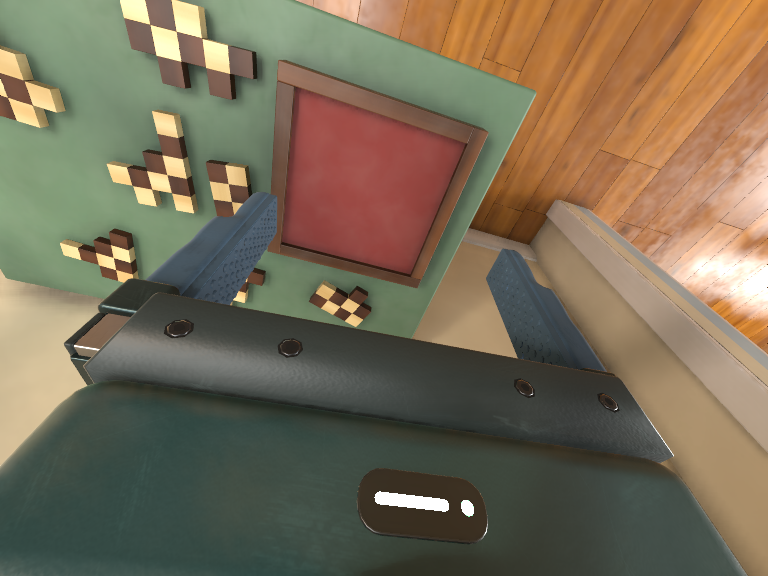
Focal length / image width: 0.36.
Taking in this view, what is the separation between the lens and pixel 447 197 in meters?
0.375

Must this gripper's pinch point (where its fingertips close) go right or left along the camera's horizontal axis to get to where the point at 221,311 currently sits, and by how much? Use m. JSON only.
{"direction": "left", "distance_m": 0.037}

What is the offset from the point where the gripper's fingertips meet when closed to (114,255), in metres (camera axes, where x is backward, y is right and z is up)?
(-0.304, -0.411, 0.025)

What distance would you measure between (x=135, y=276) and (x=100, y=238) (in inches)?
2.76

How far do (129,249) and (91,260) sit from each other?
2.79 inches

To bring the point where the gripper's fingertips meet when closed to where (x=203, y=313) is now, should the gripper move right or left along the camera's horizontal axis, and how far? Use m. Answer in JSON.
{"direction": "left", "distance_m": 0.040}

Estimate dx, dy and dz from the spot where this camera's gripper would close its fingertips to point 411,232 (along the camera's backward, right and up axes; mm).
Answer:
(-264, 35, 53)

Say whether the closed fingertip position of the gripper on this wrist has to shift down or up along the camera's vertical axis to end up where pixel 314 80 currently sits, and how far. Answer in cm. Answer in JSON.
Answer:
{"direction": "up", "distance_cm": 18.6}

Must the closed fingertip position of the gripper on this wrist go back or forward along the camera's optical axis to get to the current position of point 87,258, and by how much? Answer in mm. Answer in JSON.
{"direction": "forward", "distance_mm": 309}

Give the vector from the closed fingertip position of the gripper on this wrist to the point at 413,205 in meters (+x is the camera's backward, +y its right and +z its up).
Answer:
(-0.240, 0.035, 0.083)

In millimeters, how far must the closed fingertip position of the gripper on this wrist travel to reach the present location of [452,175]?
254

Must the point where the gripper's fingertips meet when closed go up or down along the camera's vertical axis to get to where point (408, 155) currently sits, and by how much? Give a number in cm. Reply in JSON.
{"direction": "up", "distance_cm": 13.1}

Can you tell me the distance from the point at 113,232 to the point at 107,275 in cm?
9.1

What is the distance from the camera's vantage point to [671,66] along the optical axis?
0.925 m

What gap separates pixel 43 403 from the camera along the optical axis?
16.04 inches

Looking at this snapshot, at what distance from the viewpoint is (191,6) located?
0.280 metres

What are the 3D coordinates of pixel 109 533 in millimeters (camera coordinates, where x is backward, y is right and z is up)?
(-34, -31, -27)

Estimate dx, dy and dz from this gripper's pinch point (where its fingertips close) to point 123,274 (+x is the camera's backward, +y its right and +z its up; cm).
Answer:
(-32.6, -41.6, -0.3)

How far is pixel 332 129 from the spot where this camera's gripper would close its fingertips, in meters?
0.250

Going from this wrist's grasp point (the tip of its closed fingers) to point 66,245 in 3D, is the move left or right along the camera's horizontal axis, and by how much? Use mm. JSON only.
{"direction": "left", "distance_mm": 474}
